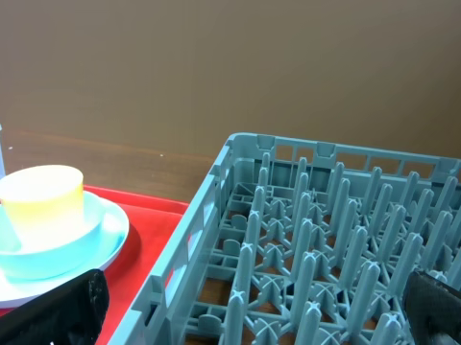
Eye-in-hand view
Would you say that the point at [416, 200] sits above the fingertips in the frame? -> Yes.
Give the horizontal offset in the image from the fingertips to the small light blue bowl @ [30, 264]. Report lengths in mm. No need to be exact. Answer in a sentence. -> The arm's lateral step to align the jaws with the small light blue bowl @ [30, 264] is 214 millimeters to the left.
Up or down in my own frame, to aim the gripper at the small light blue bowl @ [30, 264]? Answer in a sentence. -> In the tool frame, the vertical direction toward the small light blue bowl @ [30, 264] is down.
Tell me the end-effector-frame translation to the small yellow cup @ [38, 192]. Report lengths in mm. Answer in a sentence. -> The hand-frame displacement from the fingertips to the small yellow cup @ [38, 192] is 218 millimeters to the left, 76 millimeters down and 199 millimeters forward.
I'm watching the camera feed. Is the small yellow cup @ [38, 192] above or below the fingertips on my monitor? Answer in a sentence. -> In the frame, the small yellow cup @ [38, 192] is above the fingertips.
